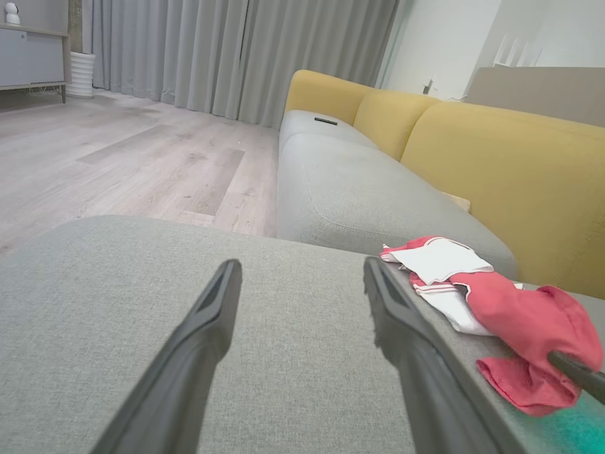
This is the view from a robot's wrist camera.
the floor near (53,163) depth (from camera): 4.5 feet.
farther item, the point at (84,62) vs the yellow sofa near (528,163): The point at (84,62).
the point at (162,68) depth (from camera): 10.9 feet.
range to the point at (164,199): 4.3 feet.
